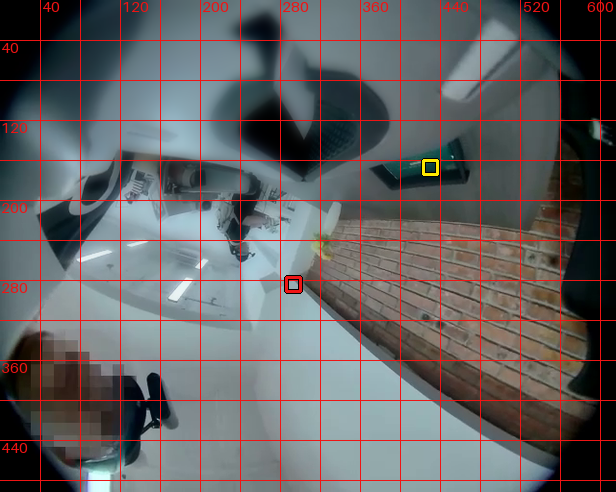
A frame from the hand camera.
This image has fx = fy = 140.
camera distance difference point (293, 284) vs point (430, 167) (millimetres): 1019
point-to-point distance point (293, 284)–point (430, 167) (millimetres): 1215
